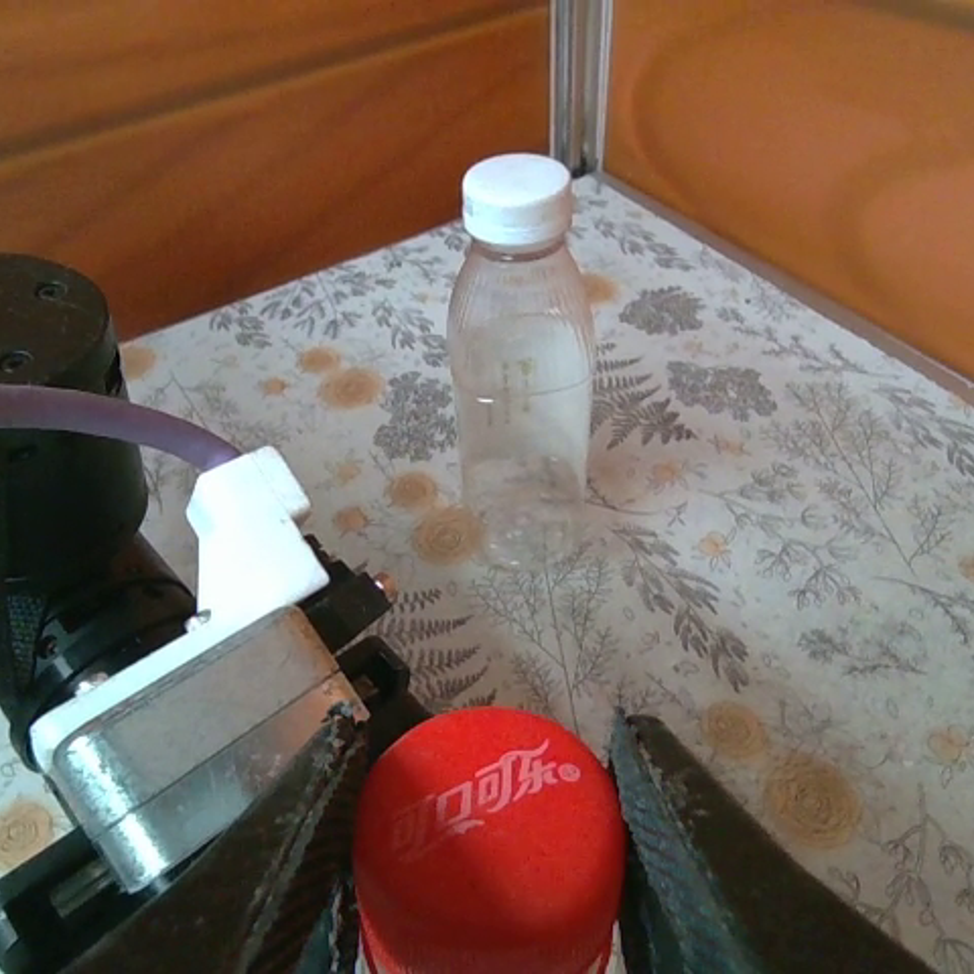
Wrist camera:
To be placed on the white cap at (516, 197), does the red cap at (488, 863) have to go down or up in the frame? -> Up
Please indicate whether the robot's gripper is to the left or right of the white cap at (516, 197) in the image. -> Left
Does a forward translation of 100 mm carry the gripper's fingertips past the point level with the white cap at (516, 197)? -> No
